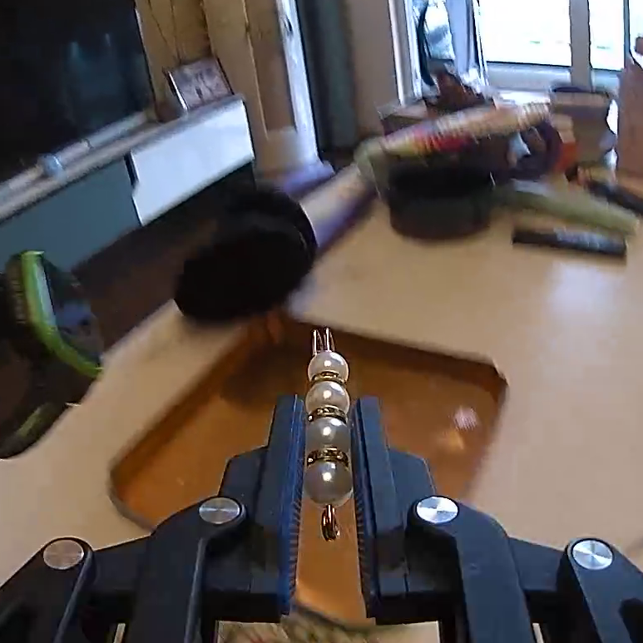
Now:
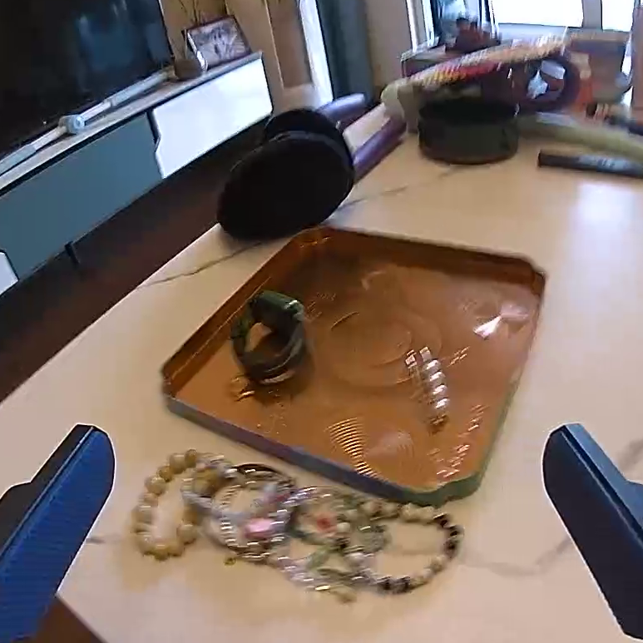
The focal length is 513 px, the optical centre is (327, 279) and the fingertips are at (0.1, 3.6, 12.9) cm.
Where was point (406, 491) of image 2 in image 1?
[336, 619]
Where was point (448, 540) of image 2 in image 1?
out of view
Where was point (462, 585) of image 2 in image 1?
out of view
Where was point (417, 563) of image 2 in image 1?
out of view
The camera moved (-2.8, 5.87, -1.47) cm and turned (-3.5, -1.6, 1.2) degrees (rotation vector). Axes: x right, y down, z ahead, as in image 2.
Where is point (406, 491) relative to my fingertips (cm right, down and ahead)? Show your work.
In image 1: (336, 619)
Lens distortion: too large to triangulate
Depth by eye ≈ 27.3 cm
Right of the camera ≈ 4.5 cm
Down from the camera ≈ 12.1 cm
Offset = (right, down, depth) − fingertips = (4.5, 12.1, 27.3) − (0.1, 3.6, 12.9) = (4.4, 8.5, 14.4) cm
Would closing now pinch that exact spot? no
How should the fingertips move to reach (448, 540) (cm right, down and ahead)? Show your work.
In image 1: out of view, so can't triangulate
Depth by eye ≈ 25.5 cm
Right of the camera ≈ 6.8 cm
Down from the camera ≈ 14.6 cm
Offset = (right, down, depth) − fingertips = (6.8, 14.6, 25.5) − (0.1, 3.6, 12.9) = (6.7, 11.0, 12.6) cm
Would closing now pinch that exact spot? no
